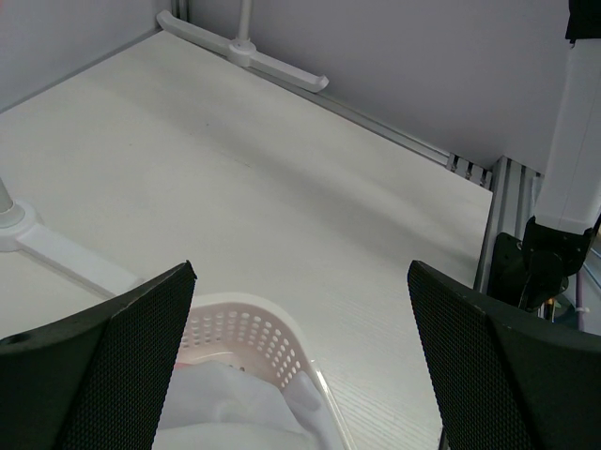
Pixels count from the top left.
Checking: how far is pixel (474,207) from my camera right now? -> ~60.9cm
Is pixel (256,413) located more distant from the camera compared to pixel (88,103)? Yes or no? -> No
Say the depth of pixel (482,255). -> ~55.7cm
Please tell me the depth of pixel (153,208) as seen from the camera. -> ~47.9cm
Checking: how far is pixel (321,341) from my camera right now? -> ~42.0cm
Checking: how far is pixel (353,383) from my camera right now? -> ~40.0cm
